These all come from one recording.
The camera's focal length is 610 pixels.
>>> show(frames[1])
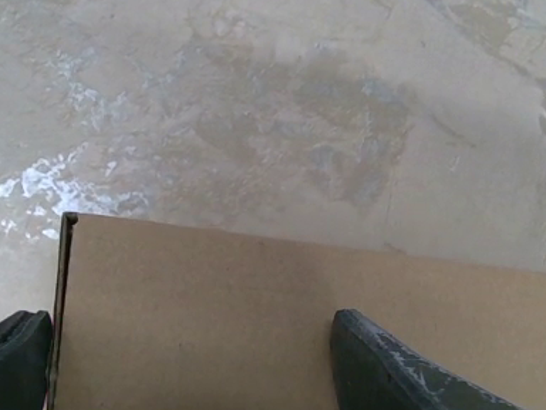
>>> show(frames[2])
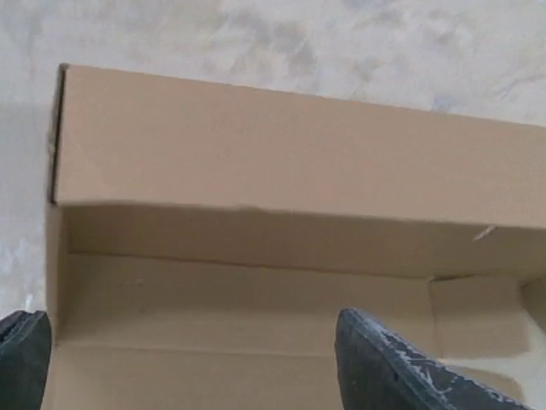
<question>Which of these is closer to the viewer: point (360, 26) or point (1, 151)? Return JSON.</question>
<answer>{"result": "point (1, 151)"}</answer>
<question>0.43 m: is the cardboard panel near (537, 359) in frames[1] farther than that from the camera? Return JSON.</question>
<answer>{"result": false}</answer>
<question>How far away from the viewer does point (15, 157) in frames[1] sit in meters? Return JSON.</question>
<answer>{"result_m": 0.307}</answer>
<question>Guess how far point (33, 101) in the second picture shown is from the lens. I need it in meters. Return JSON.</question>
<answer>{"result_m": 0.417}</answer>
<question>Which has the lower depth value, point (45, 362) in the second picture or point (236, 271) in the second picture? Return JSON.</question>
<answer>{"result": "point (45, 362) in the second picture"}</answer>
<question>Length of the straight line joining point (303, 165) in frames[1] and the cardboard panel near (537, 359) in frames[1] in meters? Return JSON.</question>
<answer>{"result_m": 0.197}</answer>
